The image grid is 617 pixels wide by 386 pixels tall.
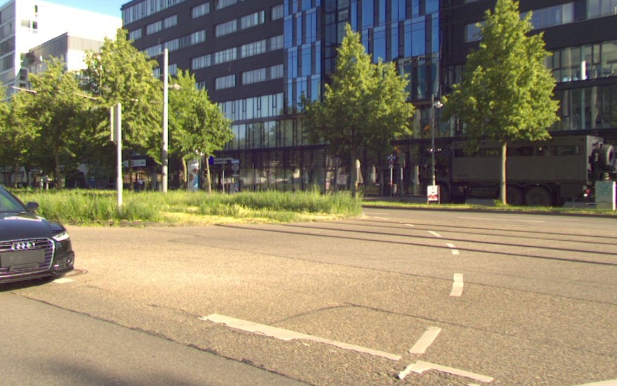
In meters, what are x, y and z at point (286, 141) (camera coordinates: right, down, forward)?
(-2.44, -5.56, 60.50)

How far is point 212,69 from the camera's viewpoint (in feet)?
226

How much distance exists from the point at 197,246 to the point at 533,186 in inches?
963

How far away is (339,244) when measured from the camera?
1171 centimetres

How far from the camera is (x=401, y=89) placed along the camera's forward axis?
3604cm

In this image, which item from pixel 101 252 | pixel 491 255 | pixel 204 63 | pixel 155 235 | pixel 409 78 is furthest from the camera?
pixel 204 63

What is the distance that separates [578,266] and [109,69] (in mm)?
31186

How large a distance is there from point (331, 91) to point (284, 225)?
20781 millimetres

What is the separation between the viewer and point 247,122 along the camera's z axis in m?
64.5

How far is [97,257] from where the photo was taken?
34.2ft

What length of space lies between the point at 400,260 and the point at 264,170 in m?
54.0

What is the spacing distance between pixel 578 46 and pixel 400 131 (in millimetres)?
15352

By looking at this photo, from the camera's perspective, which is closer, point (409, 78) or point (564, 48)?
point (409, 78)

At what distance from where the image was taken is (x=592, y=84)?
39303 millimetres

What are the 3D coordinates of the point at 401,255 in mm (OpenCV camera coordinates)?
(1660, 1086, 10139)

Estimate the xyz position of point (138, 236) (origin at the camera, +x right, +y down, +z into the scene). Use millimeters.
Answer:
(-4429, 1086, 14087)

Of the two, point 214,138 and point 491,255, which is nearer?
point 491,255

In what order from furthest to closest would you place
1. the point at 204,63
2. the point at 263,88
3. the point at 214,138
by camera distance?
the point at 204,63 → the point at 263,88 → the point at 214,138

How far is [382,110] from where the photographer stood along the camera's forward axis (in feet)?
115

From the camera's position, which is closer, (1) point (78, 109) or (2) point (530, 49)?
(2) point (530, 49)

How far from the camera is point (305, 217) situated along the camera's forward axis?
20.0 meters

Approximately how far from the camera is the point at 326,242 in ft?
40.2

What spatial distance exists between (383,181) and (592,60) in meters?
19.0
